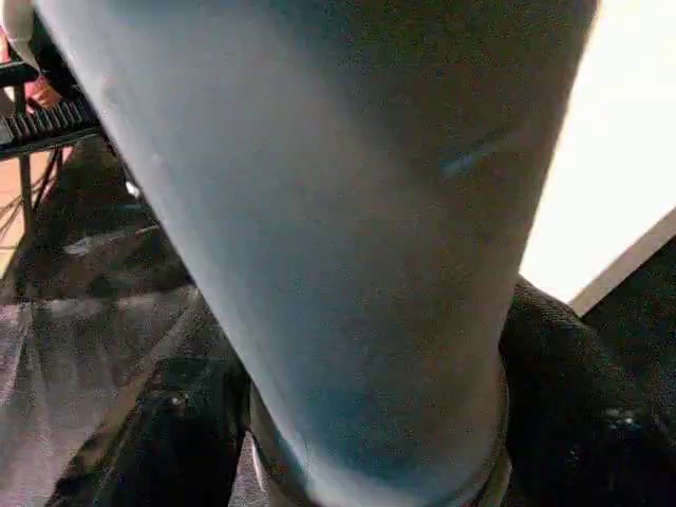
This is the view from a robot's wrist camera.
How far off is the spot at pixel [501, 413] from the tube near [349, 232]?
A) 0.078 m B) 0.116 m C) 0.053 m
C
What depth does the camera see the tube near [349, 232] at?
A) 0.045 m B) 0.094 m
A
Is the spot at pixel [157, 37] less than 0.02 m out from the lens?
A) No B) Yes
A
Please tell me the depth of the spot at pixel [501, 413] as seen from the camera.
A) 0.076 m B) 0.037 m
A
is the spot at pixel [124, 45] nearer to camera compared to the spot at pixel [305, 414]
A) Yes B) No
A
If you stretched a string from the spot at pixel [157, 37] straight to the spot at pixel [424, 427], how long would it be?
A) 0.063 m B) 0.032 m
A
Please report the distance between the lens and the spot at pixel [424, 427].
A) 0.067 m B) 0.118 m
A
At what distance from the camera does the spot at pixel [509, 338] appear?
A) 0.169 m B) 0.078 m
B
